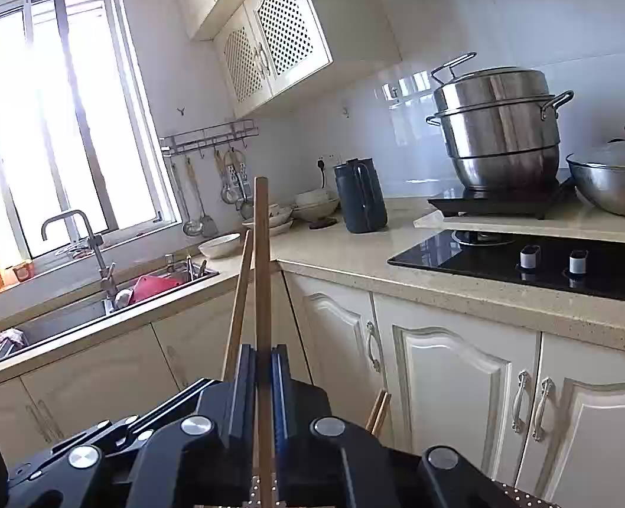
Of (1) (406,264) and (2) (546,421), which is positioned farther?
(1) (406,264)

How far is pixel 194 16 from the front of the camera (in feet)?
4.246

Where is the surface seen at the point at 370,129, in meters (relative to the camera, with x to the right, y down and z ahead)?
(0.244, -0.502, 1.406)

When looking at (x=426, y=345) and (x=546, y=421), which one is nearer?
(x=546, y=421)

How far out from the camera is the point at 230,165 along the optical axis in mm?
1589

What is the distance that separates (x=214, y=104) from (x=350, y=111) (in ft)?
1.996

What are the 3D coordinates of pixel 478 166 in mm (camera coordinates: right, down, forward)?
(349, -180, 688)

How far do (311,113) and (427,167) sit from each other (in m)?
0.662

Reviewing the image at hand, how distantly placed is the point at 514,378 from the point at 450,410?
0.691ft

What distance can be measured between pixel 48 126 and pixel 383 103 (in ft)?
4.630

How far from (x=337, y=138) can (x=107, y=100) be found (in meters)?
1.062

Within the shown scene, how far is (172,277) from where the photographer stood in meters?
1.220

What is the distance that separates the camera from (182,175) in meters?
1.478

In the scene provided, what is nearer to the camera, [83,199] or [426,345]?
[426,345]

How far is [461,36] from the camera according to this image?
0.911 m

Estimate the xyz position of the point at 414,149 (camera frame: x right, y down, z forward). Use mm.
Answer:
(383, -382, 1276)

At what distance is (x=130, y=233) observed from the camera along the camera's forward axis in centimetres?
143.8

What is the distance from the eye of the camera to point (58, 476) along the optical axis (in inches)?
1.93

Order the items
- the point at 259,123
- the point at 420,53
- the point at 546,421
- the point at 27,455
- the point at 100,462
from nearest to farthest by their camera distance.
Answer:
the point at 100,462, the point at 546,421, the point at 27,455, the point at 420,53, the point at 259,123

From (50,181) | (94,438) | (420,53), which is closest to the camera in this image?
(94,438)

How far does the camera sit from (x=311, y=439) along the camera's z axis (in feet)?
0.254

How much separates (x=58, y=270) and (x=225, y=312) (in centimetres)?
78.5

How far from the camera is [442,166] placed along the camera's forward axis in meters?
1.204
